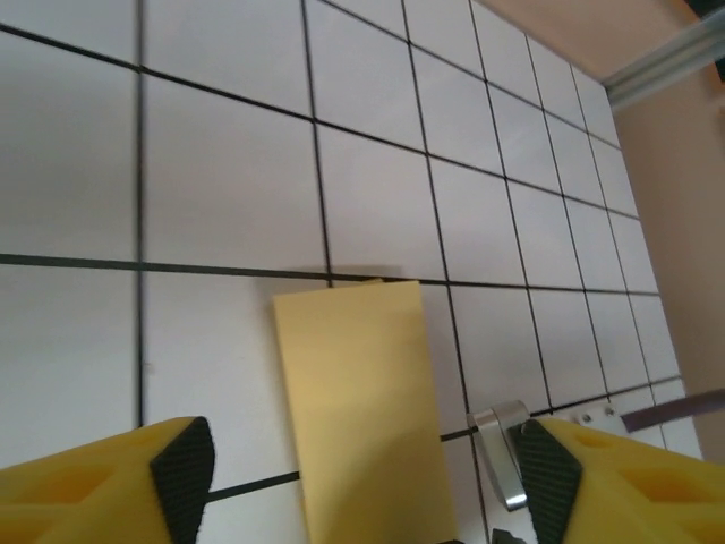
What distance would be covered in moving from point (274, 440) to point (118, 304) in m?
0.093

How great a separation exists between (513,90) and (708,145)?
0.330m

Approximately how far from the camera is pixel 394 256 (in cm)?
29.1

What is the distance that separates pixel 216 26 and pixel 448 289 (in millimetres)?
218

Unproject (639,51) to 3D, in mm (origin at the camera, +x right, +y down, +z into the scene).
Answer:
(387, -310, 616)

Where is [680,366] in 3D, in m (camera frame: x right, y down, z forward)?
(0.400, 0.115, 0.554)

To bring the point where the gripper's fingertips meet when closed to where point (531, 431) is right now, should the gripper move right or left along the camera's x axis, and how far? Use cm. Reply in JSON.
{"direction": "right", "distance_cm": 3.3}

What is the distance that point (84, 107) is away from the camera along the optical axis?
0.197m

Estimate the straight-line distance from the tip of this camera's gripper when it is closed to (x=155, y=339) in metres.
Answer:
0.133

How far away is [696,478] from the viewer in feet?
0.218

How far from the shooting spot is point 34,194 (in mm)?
178

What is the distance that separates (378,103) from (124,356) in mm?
235

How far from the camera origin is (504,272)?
0.362 m

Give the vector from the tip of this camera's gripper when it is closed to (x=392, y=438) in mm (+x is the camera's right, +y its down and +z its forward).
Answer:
(16, 54, 148)

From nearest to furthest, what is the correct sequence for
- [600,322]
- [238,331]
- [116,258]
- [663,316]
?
[116,258]
[238,331]
[600,322]
[663,316]

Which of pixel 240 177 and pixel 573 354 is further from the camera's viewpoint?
pixel 573 354

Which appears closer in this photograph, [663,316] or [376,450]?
[376,450]

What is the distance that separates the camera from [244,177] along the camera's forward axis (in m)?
0.238

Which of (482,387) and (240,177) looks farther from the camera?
(482,387)

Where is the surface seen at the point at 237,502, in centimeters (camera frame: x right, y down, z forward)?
(-5.4, 10.0, 19.5)

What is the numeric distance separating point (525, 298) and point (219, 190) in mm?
260

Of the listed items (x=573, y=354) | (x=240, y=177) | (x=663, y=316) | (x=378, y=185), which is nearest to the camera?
(x=240, y=177)

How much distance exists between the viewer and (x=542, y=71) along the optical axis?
1.663ft

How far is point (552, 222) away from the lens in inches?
17.01

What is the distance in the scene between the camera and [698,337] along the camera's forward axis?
1.838 feet

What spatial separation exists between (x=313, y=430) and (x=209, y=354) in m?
0.062

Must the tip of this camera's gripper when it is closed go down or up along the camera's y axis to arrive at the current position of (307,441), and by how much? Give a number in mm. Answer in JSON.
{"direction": "down", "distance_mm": 46}
